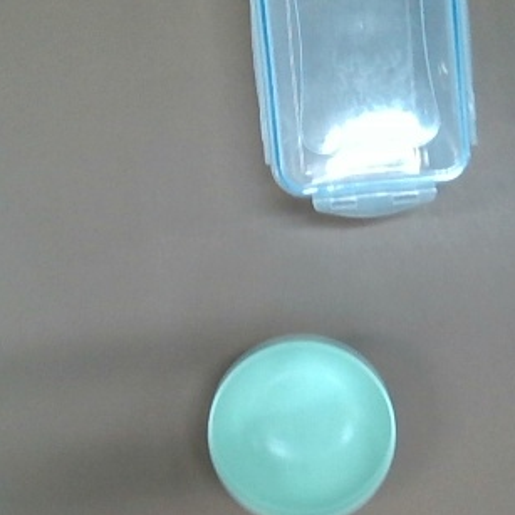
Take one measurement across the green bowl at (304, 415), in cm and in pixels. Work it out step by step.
Real size ≈ 13.8 cm
Edges: (208, 431), (395, 431)
Size in pixels = 395 − 208 = 187 px
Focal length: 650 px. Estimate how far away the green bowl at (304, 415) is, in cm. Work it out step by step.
Distance from the camera = focal length × real size ÷ size in pixels = 650 × 13.8 ÷ 187 = 48.0 cm
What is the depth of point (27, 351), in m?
0.50
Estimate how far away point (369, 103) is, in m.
0.43
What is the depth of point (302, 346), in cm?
48.5
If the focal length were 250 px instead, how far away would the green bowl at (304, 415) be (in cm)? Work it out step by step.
Distance from the camera = focal length × real size ÷ size in pixels = 250 × 13.8 ÷ 187 = 18.4 cm
